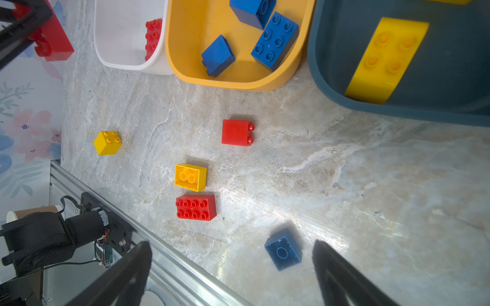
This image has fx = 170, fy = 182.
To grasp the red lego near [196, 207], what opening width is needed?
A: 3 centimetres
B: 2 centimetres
A
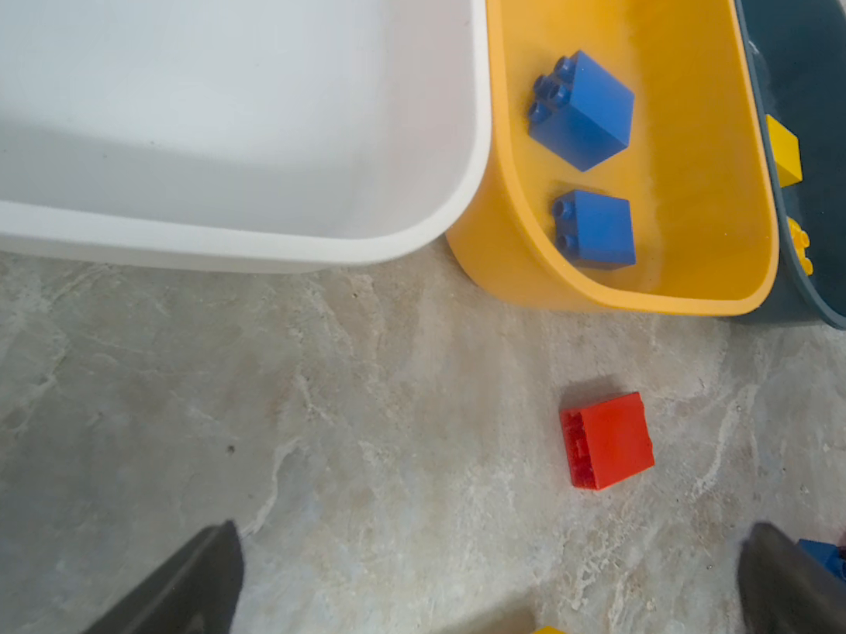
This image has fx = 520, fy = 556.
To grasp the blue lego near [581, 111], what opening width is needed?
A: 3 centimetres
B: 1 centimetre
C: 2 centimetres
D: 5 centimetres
D
